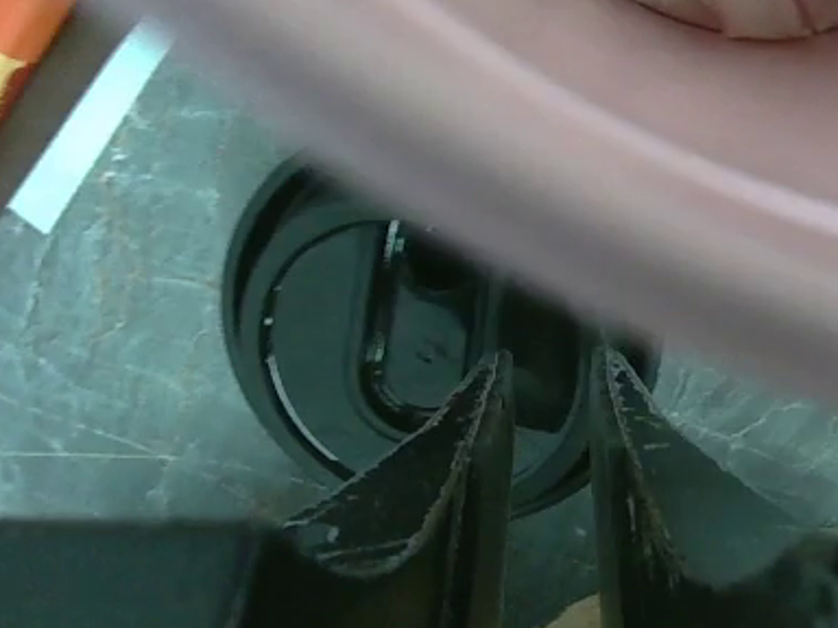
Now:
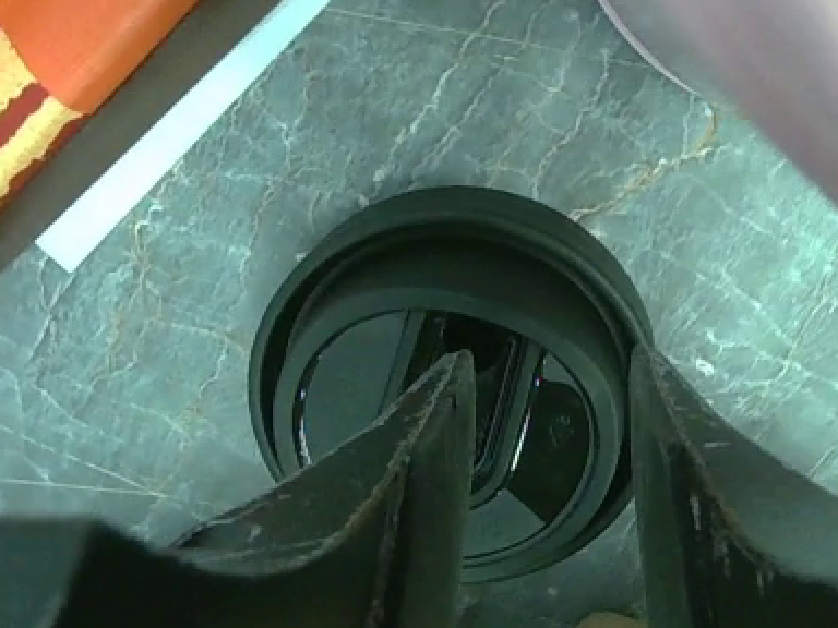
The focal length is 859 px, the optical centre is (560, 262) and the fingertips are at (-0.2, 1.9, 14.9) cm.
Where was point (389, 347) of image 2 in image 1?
[348, 272]
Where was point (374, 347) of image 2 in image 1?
[333, 275]
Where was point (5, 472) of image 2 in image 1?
[20, 445]
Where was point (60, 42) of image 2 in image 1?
out of view
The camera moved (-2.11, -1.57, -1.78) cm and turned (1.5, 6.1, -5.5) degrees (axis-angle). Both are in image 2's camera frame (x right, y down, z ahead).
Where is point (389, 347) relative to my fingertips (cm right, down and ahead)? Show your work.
In image 1: (348, 272)
Lens distortion: small
Corrected for the turn = (348, 272) rotated by (-1.5, -6.1, 5.5) degrees = (247, 270)
Shift in x = 247 - 389 = -142 px
Pixels from centre = 247 - 560 = -313 px
Depth = (focal length * move right - pixels from centre * move ahead) / shift = (859 * (-2.11) - (-313) * (-1.78)) / (-142) = (-1812.49 - 557.14) / (-142) = -2369.63 / (-142) = 16.7 cm
Right of the camera = (x - centre x) * depth / focal length = (389 - 560) * 16.7 / 859 = -3.3 cm
Down from the camera = (y - centre y) * depth / focal length = (347 - 262) * 16.7 / 859 = 1.7 cm
From the fingertips = (right, down, depth) - fingertips = (-3.3, 1.7, 16.7) - (-0.2, 1.9, 14.9) = (-3.1, -0.2, 1.8) cm
If I closed now, would that point be between the fingertips? maybe
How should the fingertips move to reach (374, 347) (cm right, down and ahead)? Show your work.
In image 1: (333, 275)
Lens distortion: small
Corrected for the turn = (333, 275) rotated by (-1.5, -6.1, 5.5) degrees = (231, 271)
Shift in x = 231 - 374 = -143 px
Pixels from centre = 231 - 560 = -329 px
Depth = (focal length * move right - pixels from centre * move ahead) / shift = (859 * (-2.11) - (-329) * (-1.78)) / (-143) = (-1812.49 - 585.62) / (-143) = -2398.11 / (-143) = 16.8 cm
Right of the camera = (x - centre x) * depth / focal length = (374 - 560) * 16.8 / 859 = -3.6 cm
Down from the camera = (y - centre y) * depth / focal length = (347 - 262) * 16.8 / 859 = 1.7 cm
From the fingertips = (right, down, depth) - fingertips = (-3.6, 1.7, 16.8) - (-0.2, 1.9, 14.9) = (-3.4, -0.2, 1.9) cm
If I closed now, would that point be between the fingertips? maybe
